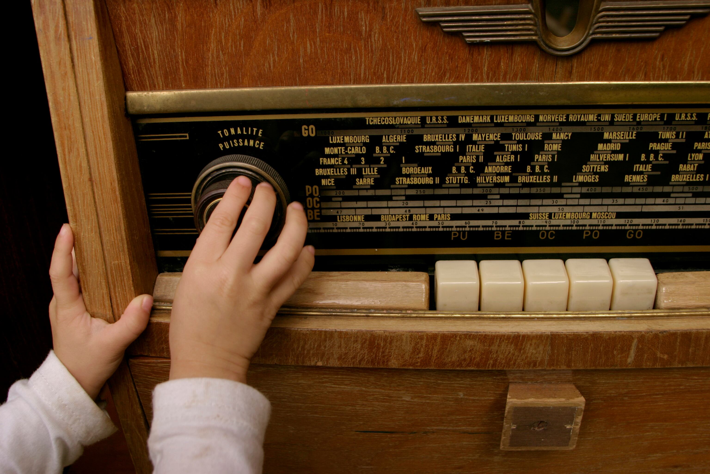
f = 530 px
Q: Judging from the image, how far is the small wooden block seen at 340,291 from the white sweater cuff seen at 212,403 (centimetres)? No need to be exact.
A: 9 cm
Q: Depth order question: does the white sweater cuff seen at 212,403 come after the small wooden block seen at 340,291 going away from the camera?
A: no
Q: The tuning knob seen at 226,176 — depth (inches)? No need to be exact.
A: 11 in
